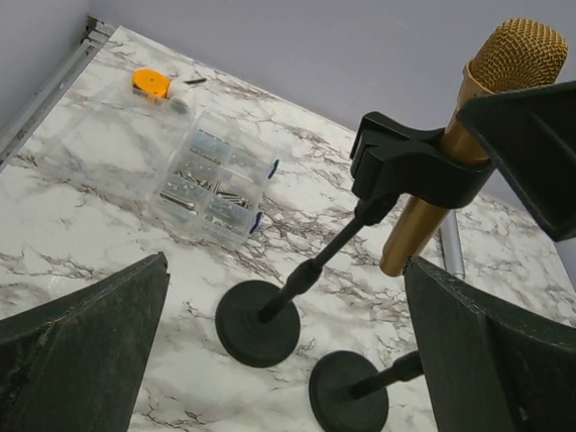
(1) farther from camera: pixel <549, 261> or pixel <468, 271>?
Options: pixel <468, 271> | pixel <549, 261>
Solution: pixel <549, 261>
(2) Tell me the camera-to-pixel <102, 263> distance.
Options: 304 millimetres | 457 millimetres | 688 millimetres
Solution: 457 millimetres
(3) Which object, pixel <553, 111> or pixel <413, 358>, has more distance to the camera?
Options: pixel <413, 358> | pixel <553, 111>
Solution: pixel <413, 358>
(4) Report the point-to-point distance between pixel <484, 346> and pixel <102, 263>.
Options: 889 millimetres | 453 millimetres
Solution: 453 millimetres
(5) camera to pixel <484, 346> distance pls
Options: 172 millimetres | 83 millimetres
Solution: 83 millimetres
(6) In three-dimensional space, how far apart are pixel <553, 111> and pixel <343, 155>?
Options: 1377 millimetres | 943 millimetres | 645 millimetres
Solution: 645 millimetres
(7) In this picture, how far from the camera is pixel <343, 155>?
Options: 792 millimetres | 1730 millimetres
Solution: 792 millimetres
